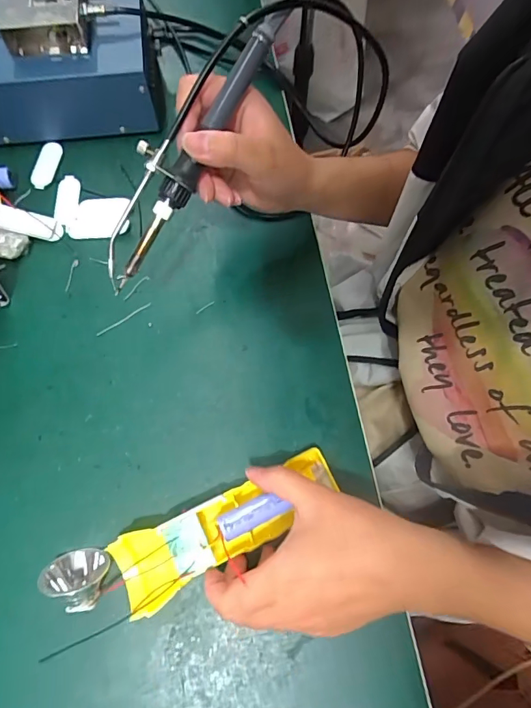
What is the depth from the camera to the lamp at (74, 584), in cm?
30.0
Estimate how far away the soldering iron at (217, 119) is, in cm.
27.7
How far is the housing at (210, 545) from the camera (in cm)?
30.7
